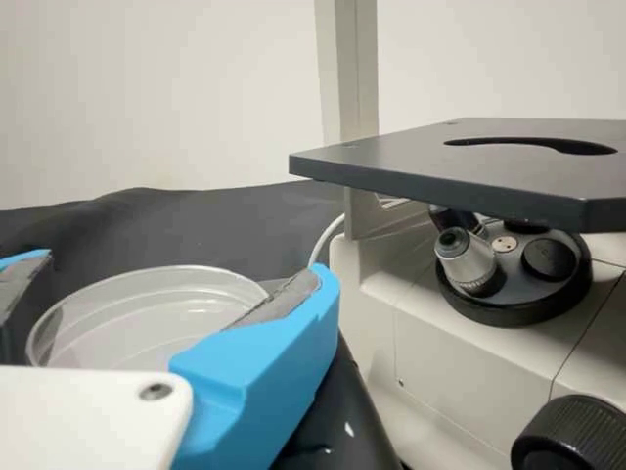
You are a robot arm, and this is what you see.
lenses (x, y)	(470, 260)
depth difference (point (115, 130) farther than the stage at pixel (460, 171))	80 centimeters
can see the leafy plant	No
point (67, 54) / point (496, 280) distance	101 centimeters
point (437, 360) z distance from camera	25 centimeters
